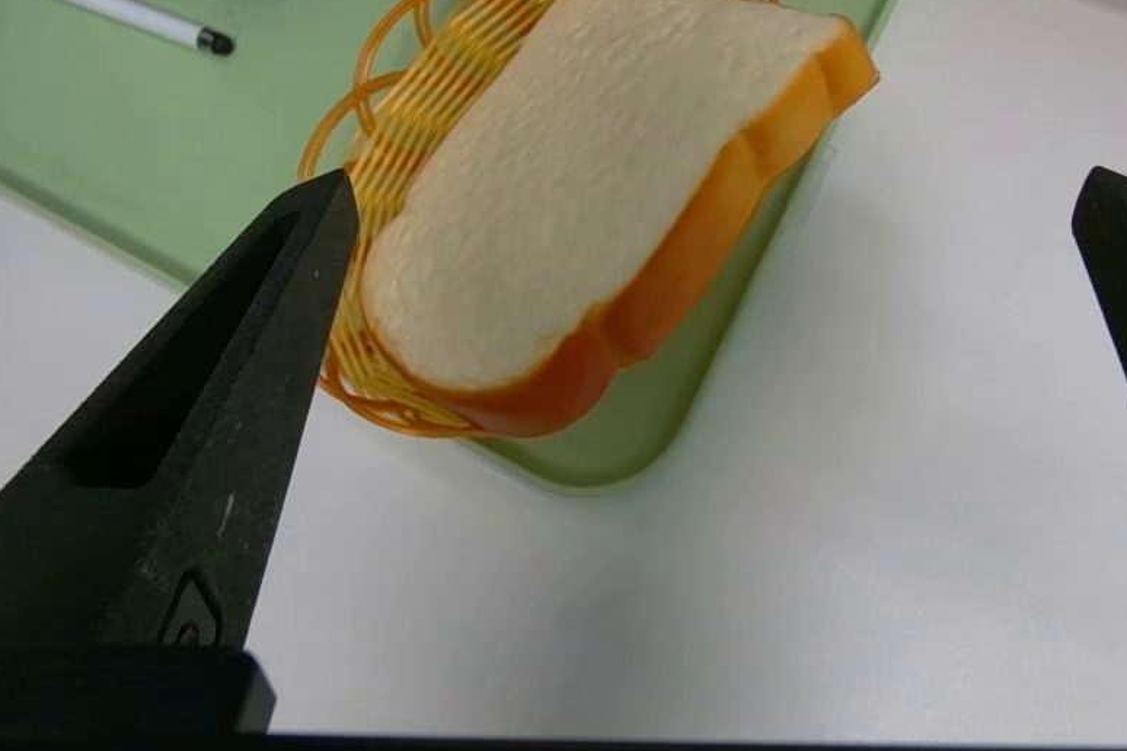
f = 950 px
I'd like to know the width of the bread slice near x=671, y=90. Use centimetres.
12.8cm.
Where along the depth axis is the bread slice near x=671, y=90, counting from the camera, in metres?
0.243m.
